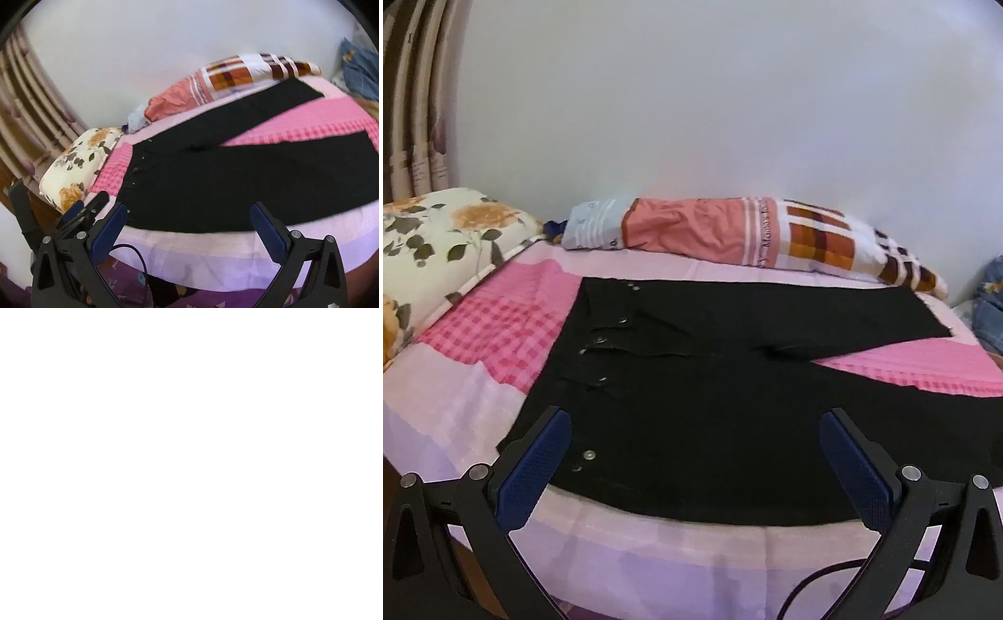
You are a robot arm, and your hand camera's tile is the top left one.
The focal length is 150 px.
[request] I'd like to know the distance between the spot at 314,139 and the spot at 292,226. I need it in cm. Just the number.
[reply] 21.9
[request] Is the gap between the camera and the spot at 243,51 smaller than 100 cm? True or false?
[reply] true
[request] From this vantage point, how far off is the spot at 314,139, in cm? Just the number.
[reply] 25.1
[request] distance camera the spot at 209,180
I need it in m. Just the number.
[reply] 0.311
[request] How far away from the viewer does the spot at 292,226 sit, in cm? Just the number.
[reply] 17.6
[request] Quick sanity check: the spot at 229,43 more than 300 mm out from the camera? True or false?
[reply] true
